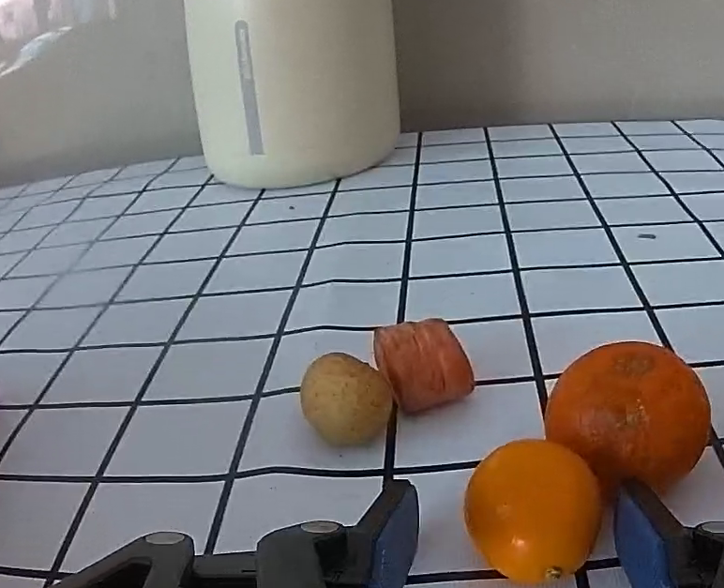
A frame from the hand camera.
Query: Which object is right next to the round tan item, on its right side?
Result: A reddish-orange ridged chunk, which looks like a piece of carrot, is right next to it.
Query: The point at (316,380) is how far from the camera? I need it in millimeters. Reply in plain English.
Result: Approximately 202 mm.
Query: Compare the depth of the small orange @ (534,508) and the cream thermos jug @ (288,9); which is closer to the camera? Reply in plain English.
Result: The small orange, by the look of it.
Query: What is the distance between the camera and the small tan fruit @ (346,399)? I need it in millimeters. Reply in plain English.
Result: 197 mm.
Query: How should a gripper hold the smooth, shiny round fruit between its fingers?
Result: Gently, without squeezing hard
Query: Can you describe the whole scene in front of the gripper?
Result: Several small food items sit on a white surface with a black grid pattern. A large cream-colored container stands behind them near a plain wall. Dark gripper fingers with blue pads reach in from the bottom of the view.
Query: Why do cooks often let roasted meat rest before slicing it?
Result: Resting helps the meat keep more of its juices when it is cut.
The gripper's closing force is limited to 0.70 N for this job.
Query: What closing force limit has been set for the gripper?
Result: The closing force limit is 0.70 N.
